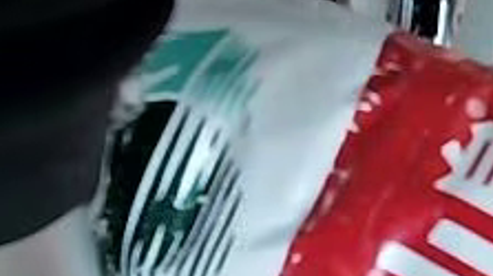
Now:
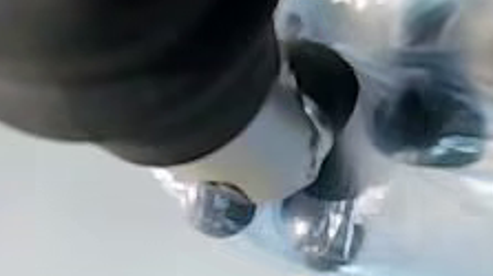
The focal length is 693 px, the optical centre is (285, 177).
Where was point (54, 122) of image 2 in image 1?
on the gripper
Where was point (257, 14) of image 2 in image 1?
on the gripper
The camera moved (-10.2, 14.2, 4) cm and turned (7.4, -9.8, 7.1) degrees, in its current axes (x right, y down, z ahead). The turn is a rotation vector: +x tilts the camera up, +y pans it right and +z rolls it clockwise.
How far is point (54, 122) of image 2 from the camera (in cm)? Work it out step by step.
Same point in image 1: it moves with the camera, so can't triangulate
Estimated depth ≈ 6.6 cm
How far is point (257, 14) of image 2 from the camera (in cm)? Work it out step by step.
Same point in image 1: it moves with the camera, so can't triangulate
Estimated depth ≈ 6.4 cm
